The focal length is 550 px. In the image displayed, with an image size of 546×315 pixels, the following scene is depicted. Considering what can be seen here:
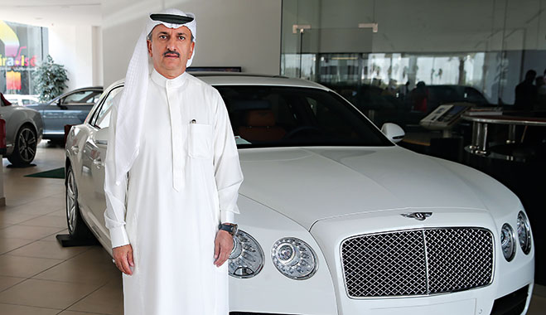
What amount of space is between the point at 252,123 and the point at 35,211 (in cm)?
372

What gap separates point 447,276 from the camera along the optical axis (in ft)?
7.64

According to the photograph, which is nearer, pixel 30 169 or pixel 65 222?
pixel 65 222

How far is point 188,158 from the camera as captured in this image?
193cm

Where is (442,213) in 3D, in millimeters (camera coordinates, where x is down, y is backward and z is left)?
(243, -2398, -734)

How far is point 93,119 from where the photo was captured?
4.28m

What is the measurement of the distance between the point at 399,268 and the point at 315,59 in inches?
272

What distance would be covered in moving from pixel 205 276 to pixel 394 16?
709cm

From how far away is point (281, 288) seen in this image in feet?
7.23

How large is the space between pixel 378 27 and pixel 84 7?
9.41m

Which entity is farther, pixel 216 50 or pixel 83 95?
pixel 83 95

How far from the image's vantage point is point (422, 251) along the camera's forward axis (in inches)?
90.9

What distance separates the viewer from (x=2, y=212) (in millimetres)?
6062

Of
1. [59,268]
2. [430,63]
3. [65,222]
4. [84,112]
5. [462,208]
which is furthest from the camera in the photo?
[84,112]

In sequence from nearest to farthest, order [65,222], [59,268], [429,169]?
[429,169] → [59,268] → [65,222]

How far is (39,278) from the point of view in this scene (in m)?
3.96

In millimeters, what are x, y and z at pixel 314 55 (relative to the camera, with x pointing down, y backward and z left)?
(-1648, -8891, -667)

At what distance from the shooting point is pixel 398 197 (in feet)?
8.18

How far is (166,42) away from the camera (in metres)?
1.92

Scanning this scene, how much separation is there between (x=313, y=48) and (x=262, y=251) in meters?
6.99

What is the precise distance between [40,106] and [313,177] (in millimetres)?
10591

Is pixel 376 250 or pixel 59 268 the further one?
pixel 59 268

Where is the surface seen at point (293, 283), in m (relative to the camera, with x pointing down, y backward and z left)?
(0.50, -2.20, -0.08)
